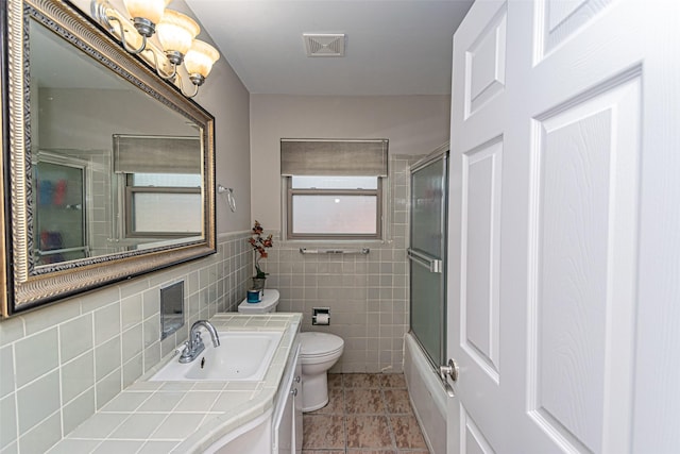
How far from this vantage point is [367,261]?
276 centimetres

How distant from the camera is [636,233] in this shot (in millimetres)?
419

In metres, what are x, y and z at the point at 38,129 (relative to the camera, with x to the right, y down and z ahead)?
(-0.69, -0.22, 0.74)

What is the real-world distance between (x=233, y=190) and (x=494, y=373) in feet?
6.34

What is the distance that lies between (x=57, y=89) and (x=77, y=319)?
59 centimetres

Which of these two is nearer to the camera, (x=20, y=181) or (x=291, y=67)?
(x=20, y=181)

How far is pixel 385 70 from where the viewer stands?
2270mm

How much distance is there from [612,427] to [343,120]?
2590mm

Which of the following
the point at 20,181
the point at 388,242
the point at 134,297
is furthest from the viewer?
the point at 388,242

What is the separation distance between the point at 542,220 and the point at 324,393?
219 centimetres

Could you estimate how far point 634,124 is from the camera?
16.7 inches

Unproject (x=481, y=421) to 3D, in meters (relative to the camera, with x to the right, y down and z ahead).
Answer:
(0.36, 0.50, 0.82)

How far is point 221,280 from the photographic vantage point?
76.9 inches

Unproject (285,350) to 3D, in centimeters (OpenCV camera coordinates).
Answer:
(-23, 53, 138)

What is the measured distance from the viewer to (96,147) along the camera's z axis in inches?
36.9

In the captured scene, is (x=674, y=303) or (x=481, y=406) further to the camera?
(x=481, y=406)

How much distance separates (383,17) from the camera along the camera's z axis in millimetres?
1654

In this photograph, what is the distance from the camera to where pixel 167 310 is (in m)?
1.33

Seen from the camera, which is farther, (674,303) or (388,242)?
(388,242)

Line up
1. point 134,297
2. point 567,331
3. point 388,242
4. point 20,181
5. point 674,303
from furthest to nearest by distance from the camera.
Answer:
point 388,242 > point 134,297 > point 20,181 > point 567,331 > point 674,303

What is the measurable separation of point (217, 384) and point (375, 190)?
2.08 metres

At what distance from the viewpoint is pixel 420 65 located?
2195 millimetres

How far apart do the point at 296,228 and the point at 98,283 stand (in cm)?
198
